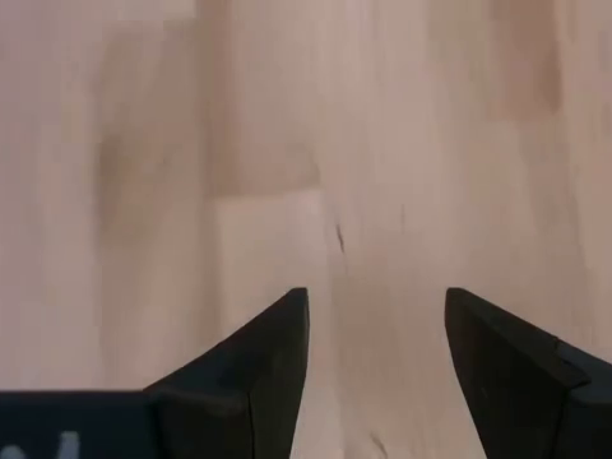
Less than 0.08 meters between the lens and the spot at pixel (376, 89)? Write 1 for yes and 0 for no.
0
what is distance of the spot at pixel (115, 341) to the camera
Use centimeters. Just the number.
15.8
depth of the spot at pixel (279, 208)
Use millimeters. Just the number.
154
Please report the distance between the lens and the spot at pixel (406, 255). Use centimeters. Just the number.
14.4
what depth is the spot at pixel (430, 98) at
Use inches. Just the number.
5.9
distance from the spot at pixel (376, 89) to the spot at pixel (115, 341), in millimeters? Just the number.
135
